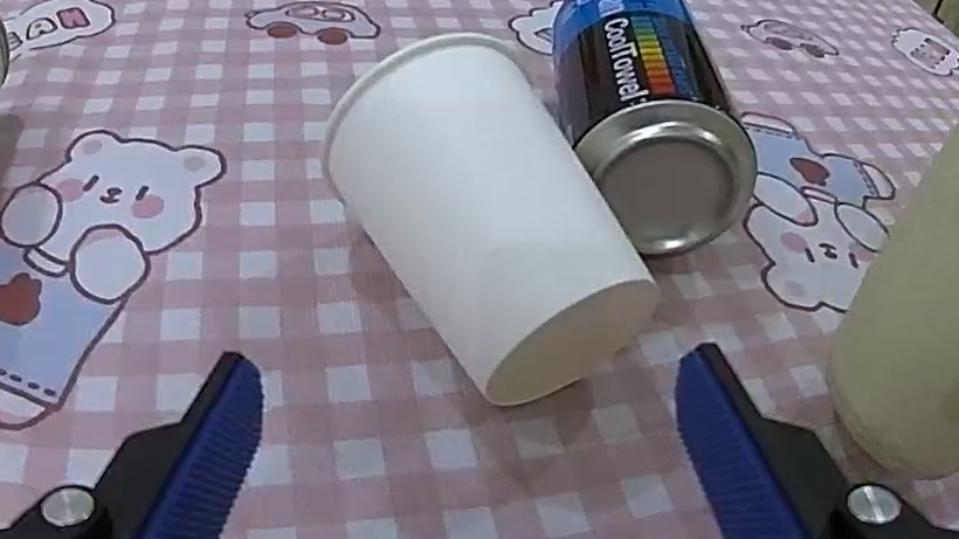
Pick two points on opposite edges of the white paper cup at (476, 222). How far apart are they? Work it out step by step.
Real span: about 5.8 cm
Opposite edges: (394, 271), (579, 162)
Span in pixels = sqrt((579 - 394)^2 + (271 - 162)^2) = 215 px
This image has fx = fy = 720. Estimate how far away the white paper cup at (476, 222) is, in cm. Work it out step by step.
Depth = focal length * real span / span in pixels = 720 * 5.8 / 215 = 19.4 cm
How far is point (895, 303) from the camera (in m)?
0.155
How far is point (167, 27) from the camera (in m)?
0.338
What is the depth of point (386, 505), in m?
0.165
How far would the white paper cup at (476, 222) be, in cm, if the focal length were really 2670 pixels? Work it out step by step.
Depth = focal length * real span / span in pixels = 2670 * 5.8 / 215 = 72.0 cm
